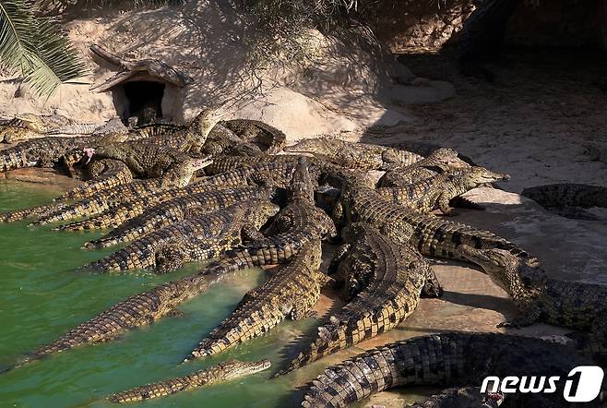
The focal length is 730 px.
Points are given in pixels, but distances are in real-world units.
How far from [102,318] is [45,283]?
1.45 meters

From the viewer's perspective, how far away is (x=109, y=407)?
18.4 ft

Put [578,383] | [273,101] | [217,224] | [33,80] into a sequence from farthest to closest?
[273,101] > [33,80] > [217,224] > [578,383]

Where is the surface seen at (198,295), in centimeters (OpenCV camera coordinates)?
(-109, 96, 764)

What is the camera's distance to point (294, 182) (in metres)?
10.1

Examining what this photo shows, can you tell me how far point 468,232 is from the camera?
8227 mm

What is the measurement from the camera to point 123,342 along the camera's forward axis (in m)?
6.64

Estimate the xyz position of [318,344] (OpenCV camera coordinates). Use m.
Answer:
(0.13, 1.19, 6.18)

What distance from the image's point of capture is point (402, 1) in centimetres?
1747

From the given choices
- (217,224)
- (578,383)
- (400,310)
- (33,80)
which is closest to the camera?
(578,383)

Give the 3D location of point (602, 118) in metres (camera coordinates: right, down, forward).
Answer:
(5.38, -1.53, 13.18)

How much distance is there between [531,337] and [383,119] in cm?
809

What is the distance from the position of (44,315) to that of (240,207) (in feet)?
9.98

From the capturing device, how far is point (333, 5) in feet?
45.9

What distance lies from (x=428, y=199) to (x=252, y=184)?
2.58 m

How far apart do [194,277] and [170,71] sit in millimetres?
6741

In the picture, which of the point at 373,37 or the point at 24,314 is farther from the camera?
the point at 373,37

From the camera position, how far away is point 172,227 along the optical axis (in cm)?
880

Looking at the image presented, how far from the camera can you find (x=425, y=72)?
16.3 m

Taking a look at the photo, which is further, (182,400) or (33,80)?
(33,80)

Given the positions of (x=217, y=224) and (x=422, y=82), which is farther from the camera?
(x=422, y=82)

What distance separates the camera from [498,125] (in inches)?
514

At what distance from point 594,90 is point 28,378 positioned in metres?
12.5
